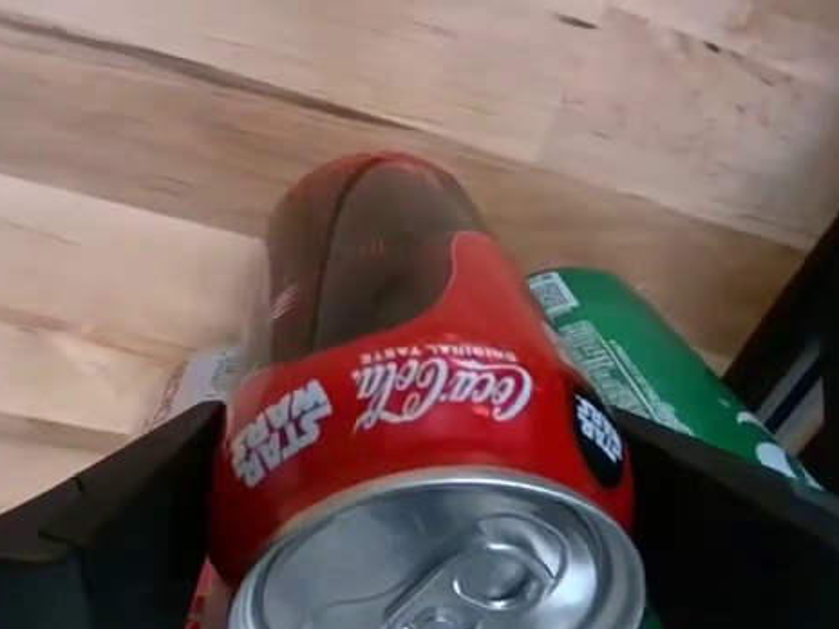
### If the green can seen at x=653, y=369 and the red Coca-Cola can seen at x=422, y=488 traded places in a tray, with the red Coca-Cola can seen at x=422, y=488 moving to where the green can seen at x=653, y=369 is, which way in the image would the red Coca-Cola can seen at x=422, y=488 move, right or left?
right

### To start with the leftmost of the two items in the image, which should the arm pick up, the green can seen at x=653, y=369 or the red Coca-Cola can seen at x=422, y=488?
the red Coca-Cola can

